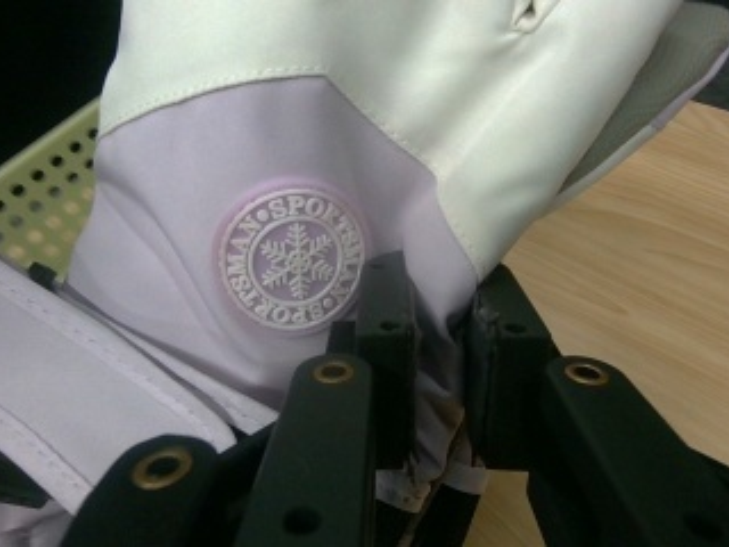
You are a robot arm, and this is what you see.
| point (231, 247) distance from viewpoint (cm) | 8.8 |
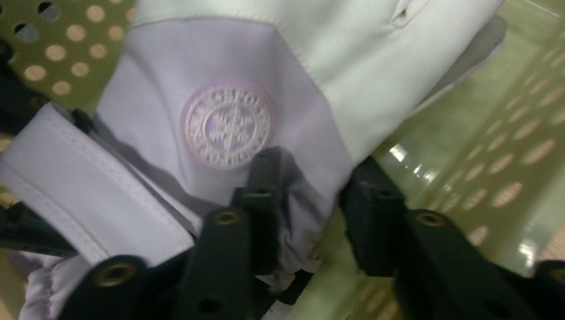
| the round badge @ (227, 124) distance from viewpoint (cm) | 8.5 |
